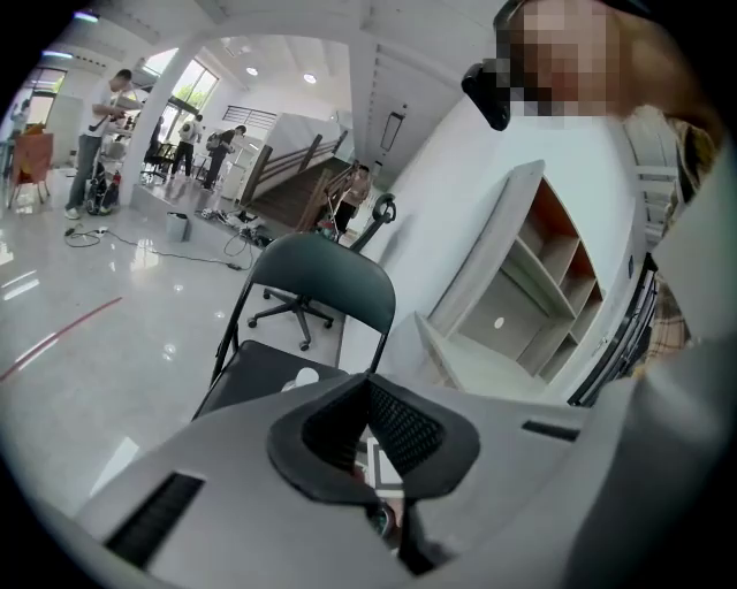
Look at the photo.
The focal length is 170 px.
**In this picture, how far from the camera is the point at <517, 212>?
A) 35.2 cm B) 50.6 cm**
A) 35.2 cm

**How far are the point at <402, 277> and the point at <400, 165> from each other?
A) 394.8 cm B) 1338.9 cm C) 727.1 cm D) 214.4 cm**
A) 394.8 cm

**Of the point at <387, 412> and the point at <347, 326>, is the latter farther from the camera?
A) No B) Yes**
B) Yes

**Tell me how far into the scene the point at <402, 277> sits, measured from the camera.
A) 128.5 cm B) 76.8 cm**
B) 76.8 cm

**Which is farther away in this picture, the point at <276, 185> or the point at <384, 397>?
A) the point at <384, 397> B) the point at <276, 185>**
B) the point at <276, 185>

